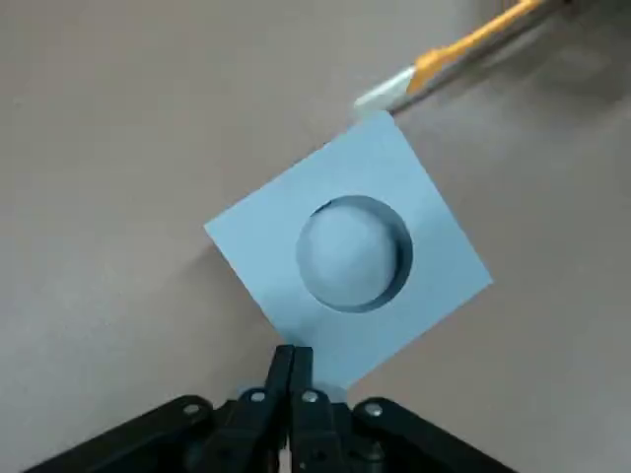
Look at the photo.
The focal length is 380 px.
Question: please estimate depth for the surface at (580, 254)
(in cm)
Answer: 25.9 cm.

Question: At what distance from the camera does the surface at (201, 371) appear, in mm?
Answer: Roughly 237 mm from the viewpoint.

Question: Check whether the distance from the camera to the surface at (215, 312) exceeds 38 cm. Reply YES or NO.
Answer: NO

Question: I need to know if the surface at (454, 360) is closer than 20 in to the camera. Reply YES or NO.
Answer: YES

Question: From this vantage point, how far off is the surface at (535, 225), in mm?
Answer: 255 mm.

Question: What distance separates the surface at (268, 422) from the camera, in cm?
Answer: Depth: 10.2 cm.

